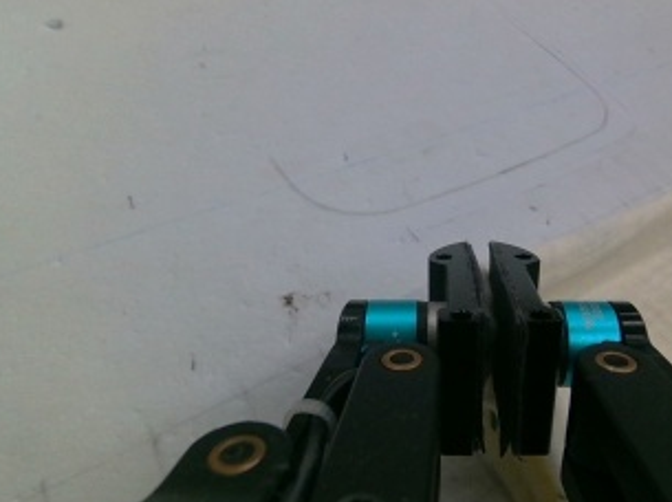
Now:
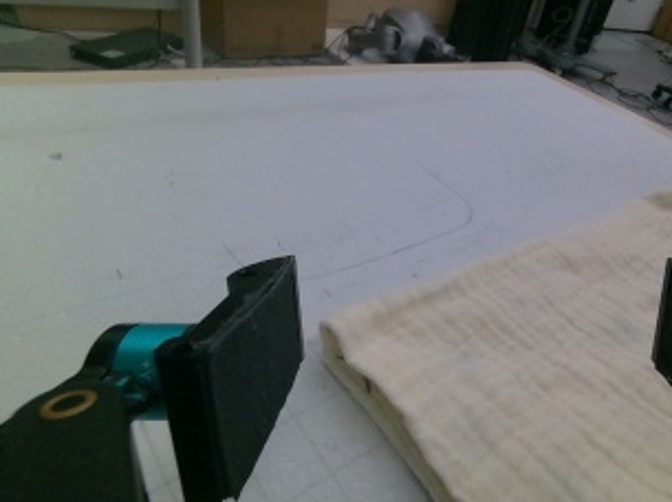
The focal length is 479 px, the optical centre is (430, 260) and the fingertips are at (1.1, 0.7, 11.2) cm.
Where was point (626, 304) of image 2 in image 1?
out of view
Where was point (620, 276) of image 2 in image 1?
out of view
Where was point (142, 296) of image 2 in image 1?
[161, 236]
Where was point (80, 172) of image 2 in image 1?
[85, 48]
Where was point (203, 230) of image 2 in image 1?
[244, 135]
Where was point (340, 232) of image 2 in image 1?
[428, 139]
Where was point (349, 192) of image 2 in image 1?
[439, 80]
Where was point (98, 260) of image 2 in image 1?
[103, 182]
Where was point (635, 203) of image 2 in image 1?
out of view
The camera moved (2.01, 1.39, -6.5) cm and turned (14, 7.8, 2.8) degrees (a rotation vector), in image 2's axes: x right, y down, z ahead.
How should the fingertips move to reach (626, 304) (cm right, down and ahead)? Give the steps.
Same point in image 1: out of view, so can't triangulate
Estimated depth: about 24.9 cm
Right of the camera = (x - centre x) * depth / focal length = (626 - 430) * 24.9 / 479 = 10.2 cm
Down from the camera = (y - centre y) * depth / focal length = (304 - 260) * 24.9 / 479 = 2.3 cm
Offset = (right, down, depth) - fingertips = (10.2, 2.3, 24.9) - (1.1, 0.7, 11.2) = (9.1, 1.6, 13.7) cm
Between the fingers? no
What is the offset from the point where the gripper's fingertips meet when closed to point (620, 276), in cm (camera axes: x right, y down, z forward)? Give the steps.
Same point in image 1: out of view, so can't triangulate
Estimated depth: about 26.8 cm
Right of the camera = (x - centre x) * depth / focal length = (620 - 430) * 26.8 / 479 = 10.6 cm
Down from the camera = (y - centre y) * depth / focal length = (276 - 260) * 26.8 / 479 = 0.9 cm
Offset = (right, down, depth) - fingertips = (10.6, 0.9, 26.8) - (1.1, 0.7, 11.2) = (9.5, 0.2, 15.6) cm
Between the fingers? no
